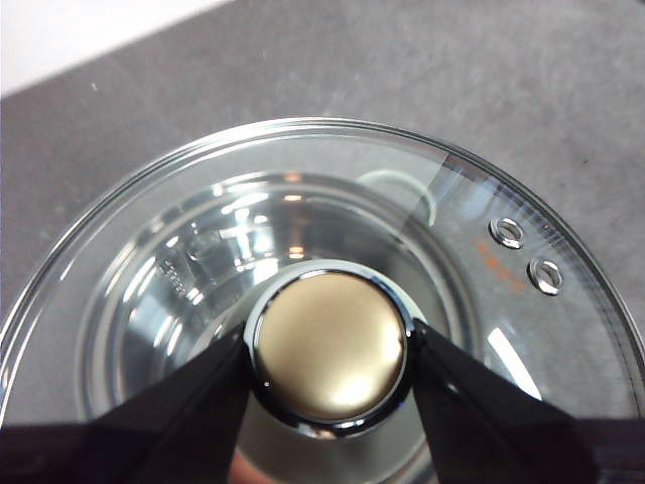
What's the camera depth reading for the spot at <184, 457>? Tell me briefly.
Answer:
From the lens, the spot at <184, 457> is about 83 millimetres away.
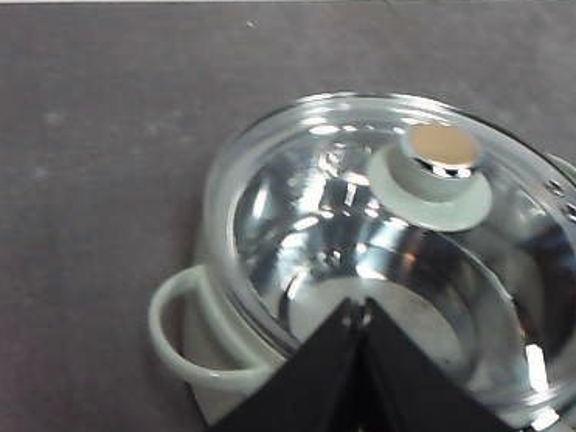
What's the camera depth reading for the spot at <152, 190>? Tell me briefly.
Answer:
From the lens, the spot at <152, 190> is about 573 millimetres away.
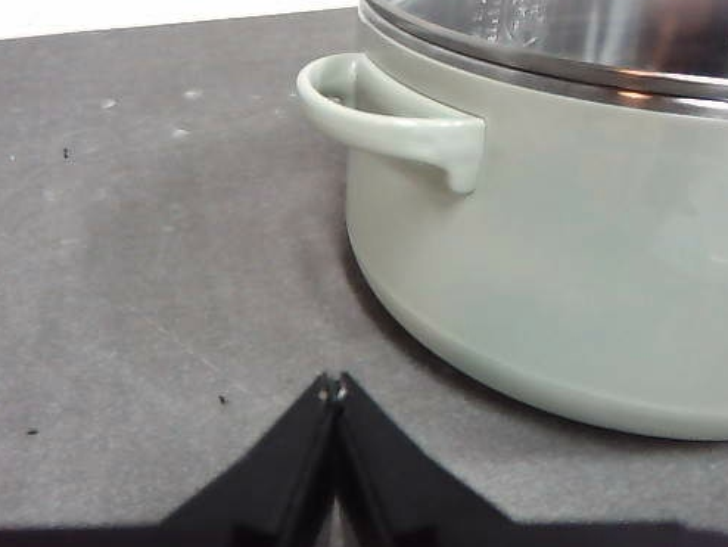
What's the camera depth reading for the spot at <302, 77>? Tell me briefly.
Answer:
From the lens, the spot at <302, 77> is about 223 millimetres away.
